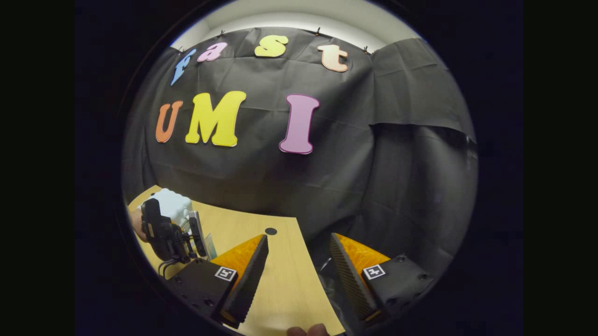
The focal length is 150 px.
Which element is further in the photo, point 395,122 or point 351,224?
point 351,224

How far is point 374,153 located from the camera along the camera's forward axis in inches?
30.39

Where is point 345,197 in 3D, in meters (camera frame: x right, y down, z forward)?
(0.248, 0.168, 0.773)

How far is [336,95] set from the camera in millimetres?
671

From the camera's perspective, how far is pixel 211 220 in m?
0.549

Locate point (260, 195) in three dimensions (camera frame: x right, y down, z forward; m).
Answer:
(-0.197, 0.140, 0.701)

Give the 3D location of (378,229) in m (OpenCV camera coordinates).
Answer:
(0.433, 0.374, 0.670)

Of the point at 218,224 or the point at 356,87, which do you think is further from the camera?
the point at 356,87

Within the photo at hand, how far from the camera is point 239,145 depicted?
63.8 cm

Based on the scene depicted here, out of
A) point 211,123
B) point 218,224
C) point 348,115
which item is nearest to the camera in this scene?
point 218,224

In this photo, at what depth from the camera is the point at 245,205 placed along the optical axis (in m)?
0.713

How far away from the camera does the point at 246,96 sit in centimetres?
61.9

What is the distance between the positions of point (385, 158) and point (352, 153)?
18.6 cm

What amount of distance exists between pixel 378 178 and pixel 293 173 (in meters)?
0.464

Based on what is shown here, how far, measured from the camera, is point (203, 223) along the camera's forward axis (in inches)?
20.00

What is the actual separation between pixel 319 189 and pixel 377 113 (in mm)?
608

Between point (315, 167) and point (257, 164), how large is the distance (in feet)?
0.901

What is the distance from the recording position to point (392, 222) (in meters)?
0.607

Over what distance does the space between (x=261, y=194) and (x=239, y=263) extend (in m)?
0.638

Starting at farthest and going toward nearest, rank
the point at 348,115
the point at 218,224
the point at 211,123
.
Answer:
the point at 348,115 → the point at 211,123 → the point at 218,224

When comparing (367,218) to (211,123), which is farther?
(367,218)

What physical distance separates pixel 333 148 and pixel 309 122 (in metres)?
0.190

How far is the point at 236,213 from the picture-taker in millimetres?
676
